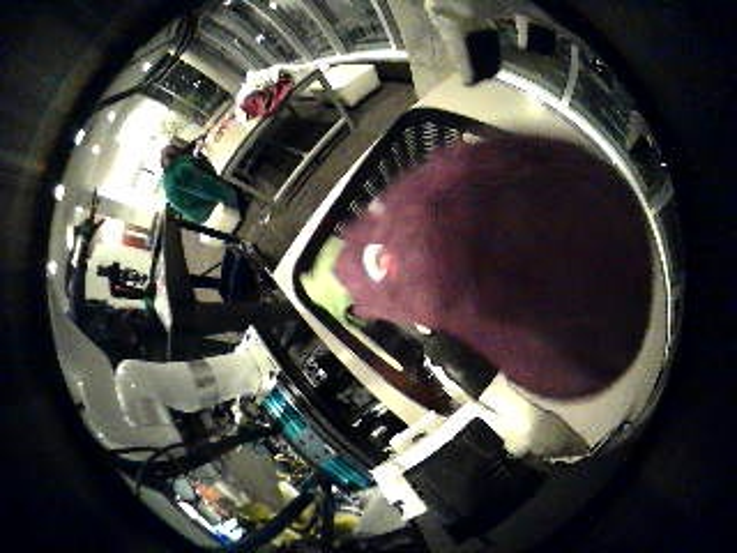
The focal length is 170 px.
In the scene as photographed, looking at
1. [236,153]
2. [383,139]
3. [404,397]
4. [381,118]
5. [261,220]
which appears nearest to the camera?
[383,139]

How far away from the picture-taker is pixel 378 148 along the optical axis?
228 mm

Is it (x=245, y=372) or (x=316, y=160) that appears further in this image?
(x=316, y=160)

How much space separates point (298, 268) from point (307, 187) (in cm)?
134.9

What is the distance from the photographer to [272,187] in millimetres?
1484

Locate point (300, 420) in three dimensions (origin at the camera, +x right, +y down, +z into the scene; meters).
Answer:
(-0.142, 0.325, 0.291)

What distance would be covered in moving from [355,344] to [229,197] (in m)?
2.05

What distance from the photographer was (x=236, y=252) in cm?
102.9

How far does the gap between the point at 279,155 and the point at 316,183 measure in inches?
31.62

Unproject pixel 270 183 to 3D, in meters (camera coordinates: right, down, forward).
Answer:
(-0.963, -0.909, 1.510)

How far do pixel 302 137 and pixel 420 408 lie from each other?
2184 millimetres

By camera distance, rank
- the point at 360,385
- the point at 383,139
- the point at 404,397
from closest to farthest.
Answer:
1. the point at 383,139
2. the point at 404,397
3. the point at 360,385

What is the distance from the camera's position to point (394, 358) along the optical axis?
0.718 ft

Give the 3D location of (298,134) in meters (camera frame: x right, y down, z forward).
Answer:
(-0.727, -1.495, 1.492)

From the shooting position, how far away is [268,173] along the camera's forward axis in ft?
5.11

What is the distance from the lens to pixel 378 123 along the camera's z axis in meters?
1.18

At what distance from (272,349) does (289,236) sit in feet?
3.76

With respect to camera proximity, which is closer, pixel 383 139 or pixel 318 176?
pixel 383 139

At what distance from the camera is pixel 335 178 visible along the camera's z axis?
1240 millimetres

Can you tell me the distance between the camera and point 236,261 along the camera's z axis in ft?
3.32

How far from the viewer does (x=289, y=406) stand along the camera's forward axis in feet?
1.00

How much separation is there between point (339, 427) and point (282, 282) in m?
0.36

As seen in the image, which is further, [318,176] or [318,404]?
[318,176]
